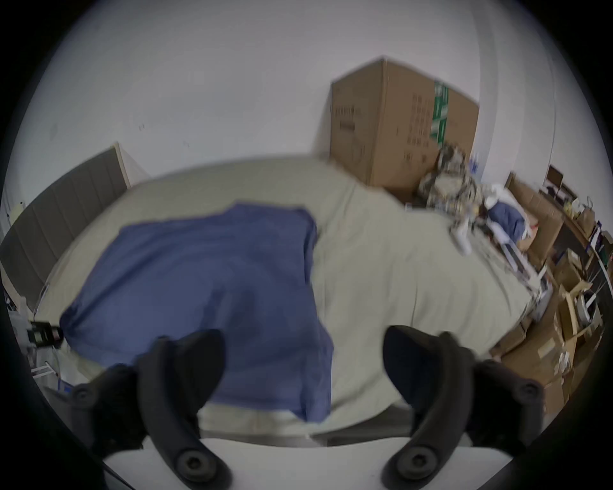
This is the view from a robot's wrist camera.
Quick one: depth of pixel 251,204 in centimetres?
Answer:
46.1 cm.
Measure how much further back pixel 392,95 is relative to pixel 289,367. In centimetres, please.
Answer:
22.1 cm.
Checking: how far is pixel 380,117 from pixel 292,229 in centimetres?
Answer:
46.9 cm.
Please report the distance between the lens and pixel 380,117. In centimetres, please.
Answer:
46.1 cm.
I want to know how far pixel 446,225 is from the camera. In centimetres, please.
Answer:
45.5 cm.
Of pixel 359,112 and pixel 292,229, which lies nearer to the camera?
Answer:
Pixel 292,229.
